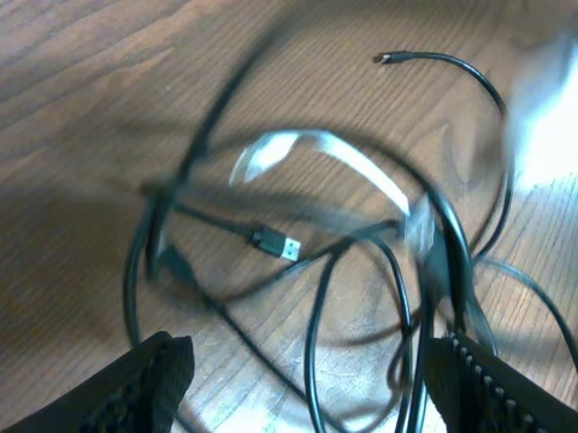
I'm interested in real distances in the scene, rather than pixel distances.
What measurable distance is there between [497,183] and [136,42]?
283 millimetres

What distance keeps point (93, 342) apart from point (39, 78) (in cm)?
15.6

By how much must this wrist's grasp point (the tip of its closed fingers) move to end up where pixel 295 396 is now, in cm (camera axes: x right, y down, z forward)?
(-0.1, 6.8, 12.6)

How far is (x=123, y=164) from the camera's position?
0.770ft

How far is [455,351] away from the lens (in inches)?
3.40

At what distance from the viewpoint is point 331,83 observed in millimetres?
289

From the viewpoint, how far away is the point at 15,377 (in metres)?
0.193

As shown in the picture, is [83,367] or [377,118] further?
[377,118]

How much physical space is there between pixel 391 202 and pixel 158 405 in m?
0.218

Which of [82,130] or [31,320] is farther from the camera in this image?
[82,130]

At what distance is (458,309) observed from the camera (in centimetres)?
26.2

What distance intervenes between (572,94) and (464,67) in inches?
4.89

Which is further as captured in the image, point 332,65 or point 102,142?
point 332,65

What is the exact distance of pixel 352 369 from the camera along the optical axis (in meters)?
0.233

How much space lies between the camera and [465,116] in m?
0.314

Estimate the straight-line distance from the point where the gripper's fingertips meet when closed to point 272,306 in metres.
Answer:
0.140

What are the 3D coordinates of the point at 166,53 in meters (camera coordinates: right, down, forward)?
(-0.080, -0.108, 0.262)

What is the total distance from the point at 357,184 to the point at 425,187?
0.055 meters

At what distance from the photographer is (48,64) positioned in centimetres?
24.1

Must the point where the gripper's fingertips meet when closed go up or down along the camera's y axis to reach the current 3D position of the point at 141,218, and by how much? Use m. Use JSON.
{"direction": "up", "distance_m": 0.033}

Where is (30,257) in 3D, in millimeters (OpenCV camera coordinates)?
(-134, 22, 209)

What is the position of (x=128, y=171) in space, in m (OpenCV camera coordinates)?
(-0.094, -0.026, 0.234)

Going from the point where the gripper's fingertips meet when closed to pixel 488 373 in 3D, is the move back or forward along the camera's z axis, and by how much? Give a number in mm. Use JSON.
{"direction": "back", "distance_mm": 24}

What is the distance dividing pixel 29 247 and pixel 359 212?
0.192 m

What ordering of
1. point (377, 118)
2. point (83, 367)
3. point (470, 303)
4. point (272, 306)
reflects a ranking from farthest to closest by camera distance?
point (377, 118), point (470, 303), point (272, 306), point (83, 367)

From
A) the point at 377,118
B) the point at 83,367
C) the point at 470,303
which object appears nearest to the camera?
the point at 83,367

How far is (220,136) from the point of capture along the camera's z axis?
25.5 centimetres
